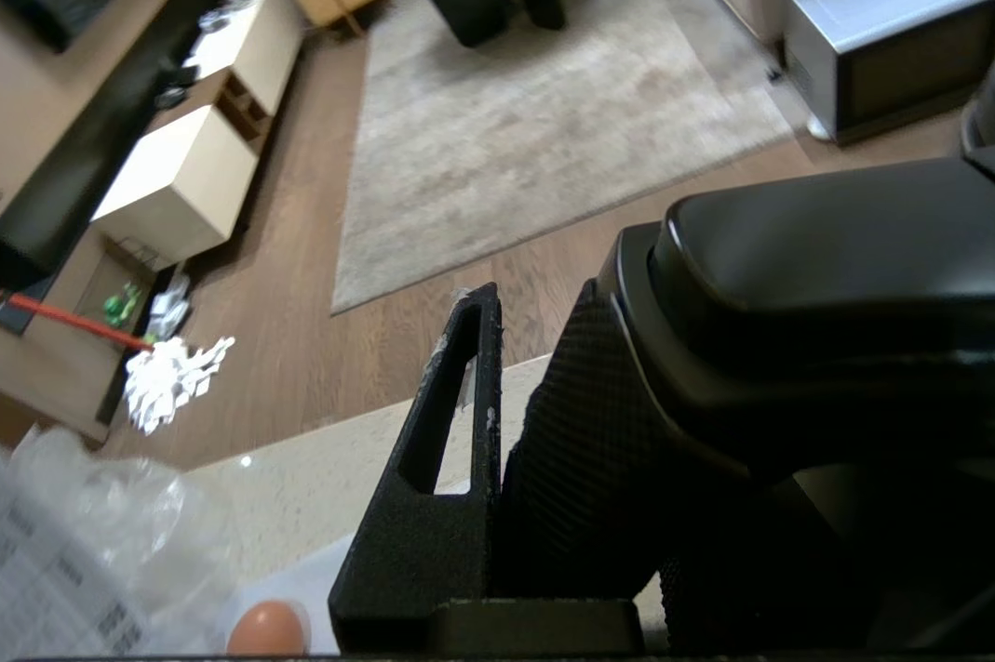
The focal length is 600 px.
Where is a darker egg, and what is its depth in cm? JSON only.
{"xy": [267, 628], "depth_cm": 36.1}
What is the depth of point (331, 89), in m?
3.311
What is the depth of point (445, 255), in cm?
202.6
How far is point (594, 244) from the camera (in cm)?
176.3
